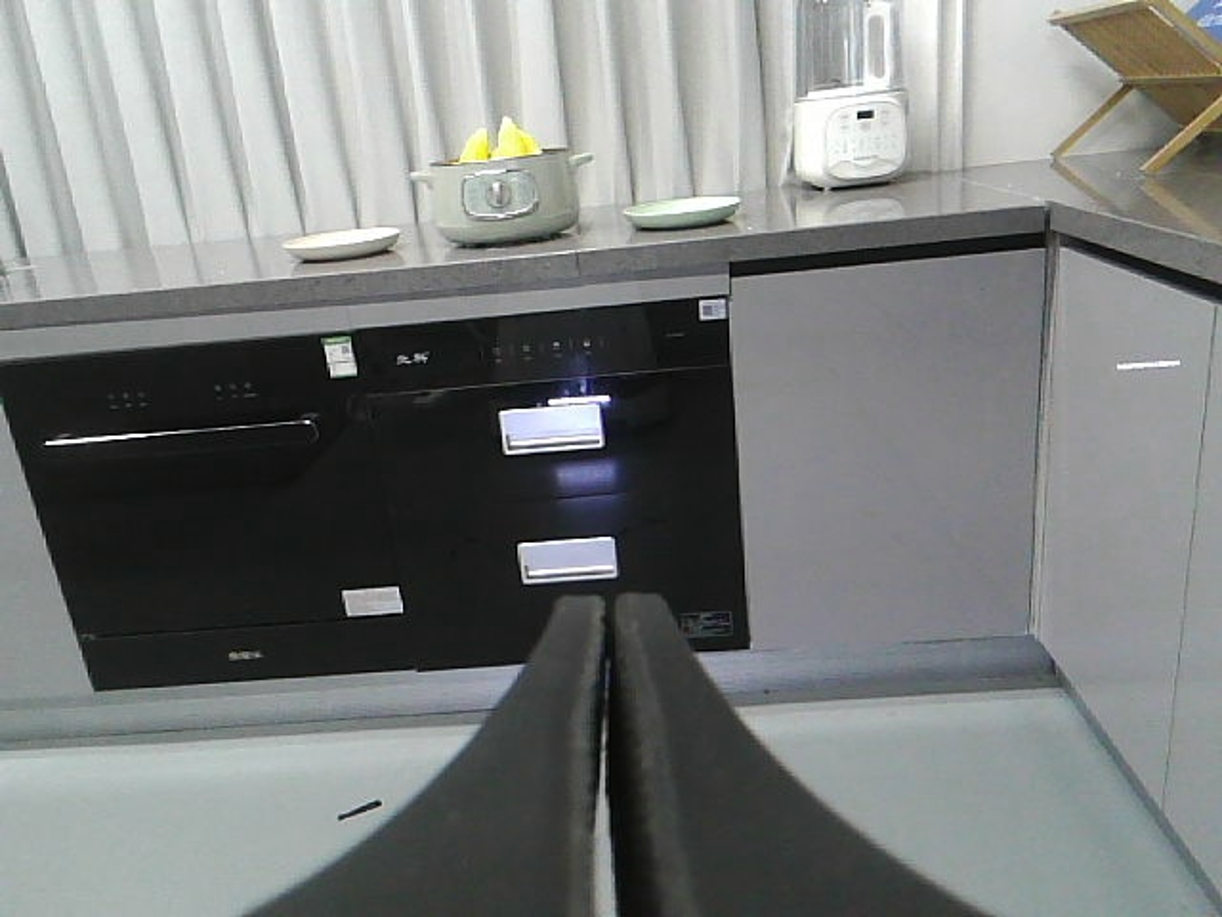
If each object's y is its pixel distance from the top edge of the image, which is farther from zero, the corn or the grey kitchen units?
The grey kitchen units.
After spinning the image a half circle, would the grey kitchen units lie right or left of centre?
Left.
Suppose the photo fades out column by column, beginning on the left. Is the grey kitchen units gone before the middle of the picture?
No.
If the screen darkens row by row starting at the top, which of the corn or the grey kitchen units goes dark first?
The corn.
